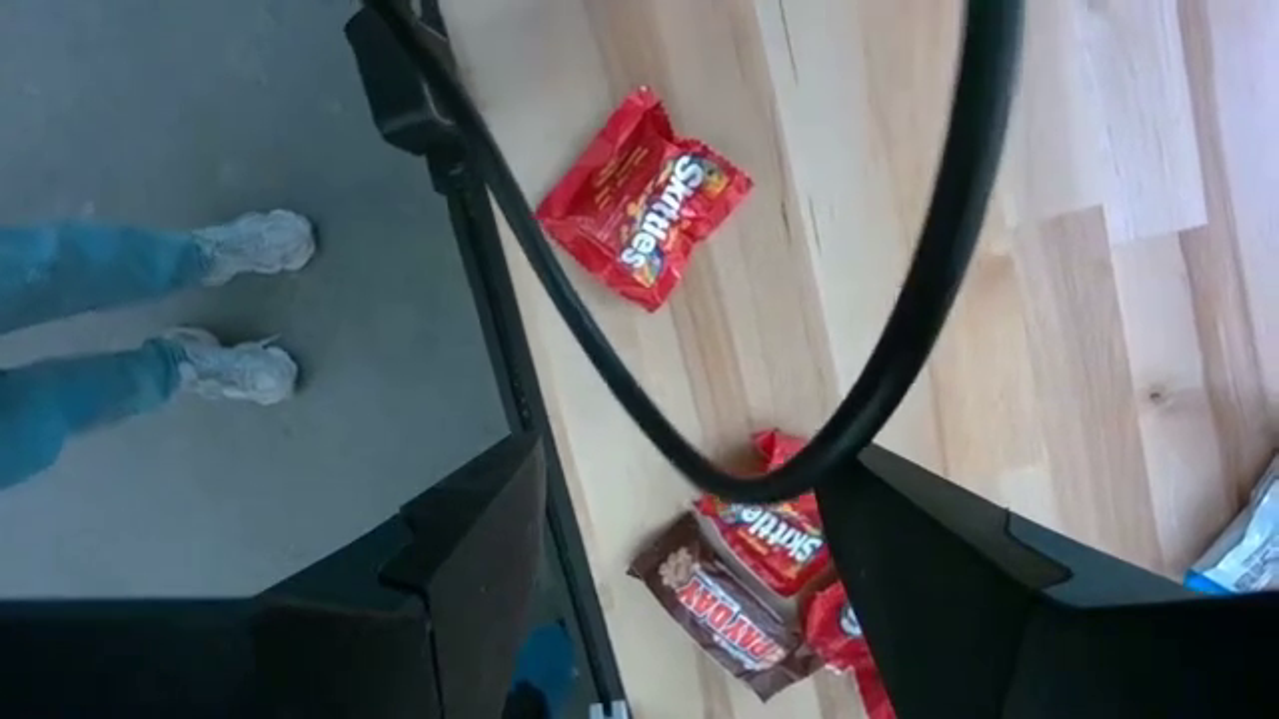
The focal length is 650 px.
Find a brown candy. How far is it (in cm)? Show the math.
Pixel: (752, 642)
Endpoints: (657, 540), (791, 683)
Apparent size = √((791 − 657)² + (683 − 540)²) = 196 px
Physical size ≈ 9.6 cm
Depth = focal length × physical size / apparent size = 650 × 9.6 / 196 = 31.8 cm
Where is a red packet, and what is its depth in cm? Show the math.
Pixel: (650, 188)
Endpoints: (588, 270), (693, 139)
Apparent size = √((693 − 588)² + (270 − 139)²) = 168 px
Physical size ≈ 7.5 cm
Depth = focal length × physical size / apparent size = 650 × 7.5 / 168 = 29.0 cm
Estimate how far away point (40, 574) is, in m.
1.291
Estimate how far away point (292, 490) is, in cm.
123.1
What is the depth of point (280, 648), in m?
0.039
